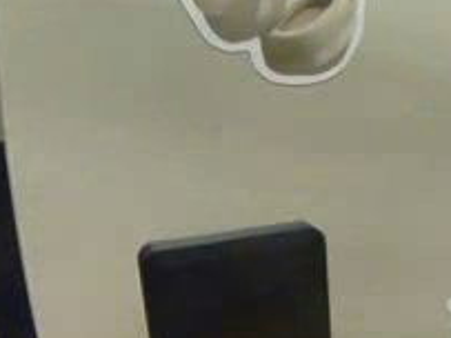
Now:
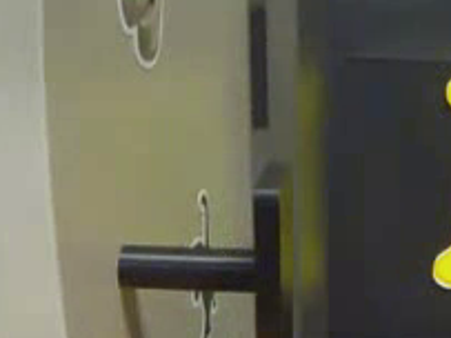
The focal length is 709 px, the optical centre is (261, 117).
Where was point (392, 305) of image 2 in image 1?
out of view
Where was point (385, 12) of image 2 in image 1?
out of view
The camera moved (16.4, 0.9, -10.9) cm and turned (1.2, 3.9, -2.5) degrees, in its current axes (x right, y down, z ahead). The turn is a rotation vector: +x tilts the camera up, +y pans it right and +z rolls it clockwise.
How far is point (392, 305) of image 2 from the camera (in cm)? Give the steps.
Match in image 1: out of view, so can't triangulate
Depth ≈ 75.8 cm
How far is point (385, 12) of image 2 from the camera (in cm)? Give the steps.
Match in image 1: out of view, so can't triangulate
Depth ≈ 71.0 cm
